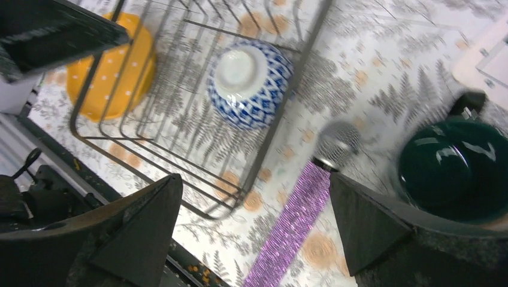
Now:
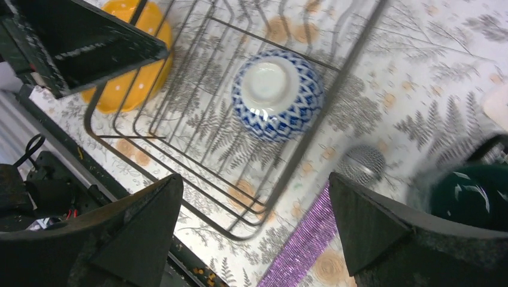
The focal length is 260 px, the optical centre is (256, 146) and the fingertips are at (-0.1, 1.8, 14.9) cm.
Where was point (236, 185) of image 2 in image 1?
[222, 177]
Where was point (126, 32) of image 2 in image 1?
[80, 16]
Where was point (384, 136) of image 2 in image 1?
[359, 112]
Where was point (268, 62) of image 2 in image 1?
[237, 51]
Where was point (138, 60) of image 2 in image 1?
[96, 46]
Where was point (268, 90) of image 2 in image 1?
[238, 76]
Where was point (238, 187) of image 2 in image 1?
[224, 179]
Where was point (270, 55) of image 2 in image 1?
[239, 45]
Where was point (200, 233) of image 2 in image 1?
[191, 229]
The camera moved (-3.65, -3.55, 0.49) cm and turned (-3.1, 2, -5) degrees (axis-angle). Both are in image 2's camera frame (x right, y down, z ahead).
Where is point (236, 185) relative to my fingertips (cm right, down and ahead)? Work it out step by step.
Same point in image 1: (222, 177)
Lens distortion: small
Corrected for the turn = (222, 177) rotated by (3.1, -2, 5) degrees = (211, 159)
Disparity in y = 159 - 185 = -26 px
Pixels from centre = 159 - 146 = 13 px
Depth = (focal length * move down - pixels from centre * move ahead) / disparity = (260 * (-3.55) - 13 * 0.49) / (-26) = (-923 - 6.37) / (-26) = -929.37 / (-26) = 35.7 cm
Right of the camera = (x - centre x) * depth / focal length = (236 - 256) * 35.7 / 260 = -2.7 cm
Down from the camera = (y - centre y) * depth / focal length = (185 - 146) * 35.7 / 260 = 5.4 cm
From the fingertips = (right, down, depth) - fingertips = (-2.7, 5.4, 35.7) - (-0.1, 1.8, 14.9) = (-2.6, 3.6, 20.8) cm
Is that point where the fingertips would close? no
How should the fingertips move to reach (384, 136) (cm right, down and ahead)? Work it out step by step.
Same point in image 1: (359, 112)
Lens distortion: small
Corrected for the turn = (359, 112) rotated by (3.1, -2, 5) degrees = (353, 107)
Disparity in x = 353 - 384 = -31 px
Pixels from centre = 353 - 256 = 97 px
Depth = (focal length * move right - pixels from centre * move ahead) / disparity = (260 * (-3.65) - 97 * 0.49) / (-31) = (-949 - 47.53) / (-31) = -996.53 / (-31) = 32.1 cm
Right of the camera = (x - centre x) * depth / focal length = (384 - 256) * 32.1 / 260 = 15.8 cm
Down from the camera = (y - centre y) * depth / focal length = (136 - 146) * 32.1 / 260 = -1.2 cm
From the fingertips = (right, down, depth) - fingertips = (15.8, -1.2, 32.1) - (-0.1, 1.8, 14.9) = (15.9, -3.0, 17.2) cm
Is that point where the fingertips would close? no
